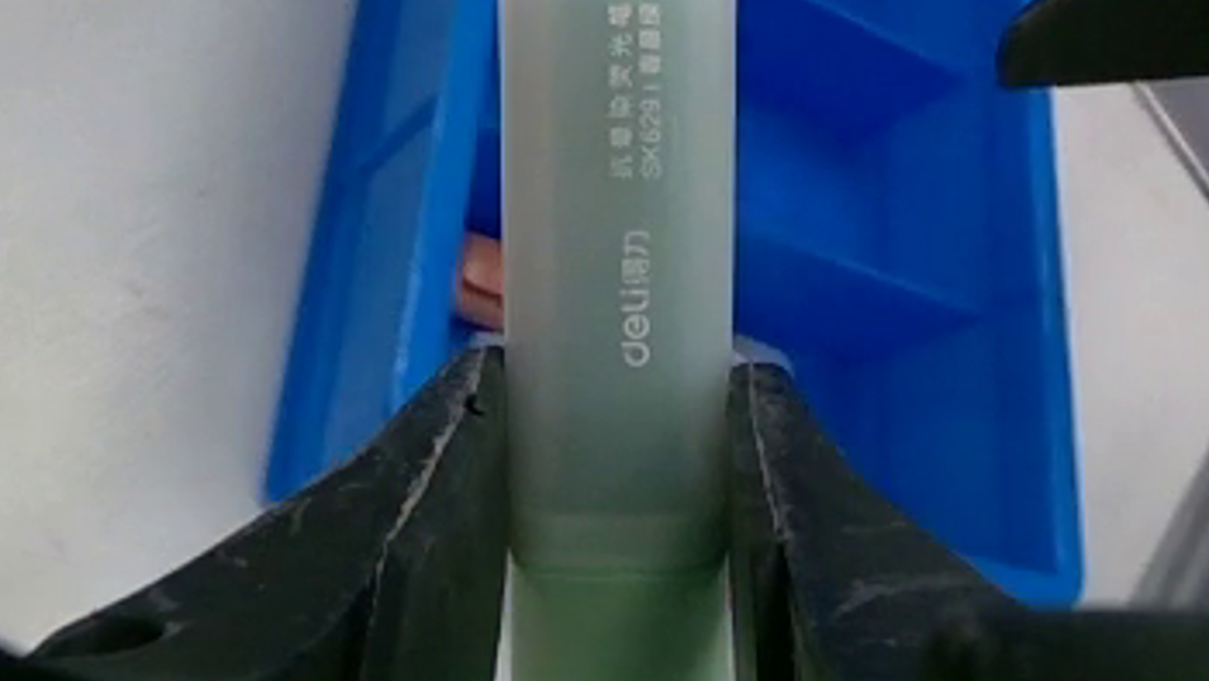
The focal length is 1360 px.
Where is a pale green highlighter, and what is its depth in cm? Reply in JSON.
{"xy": [616, 399], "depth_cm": 13.0}
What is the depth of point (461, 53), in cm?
29.4
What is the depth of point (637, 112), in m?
0.129
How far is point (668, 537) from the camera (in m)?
0.131
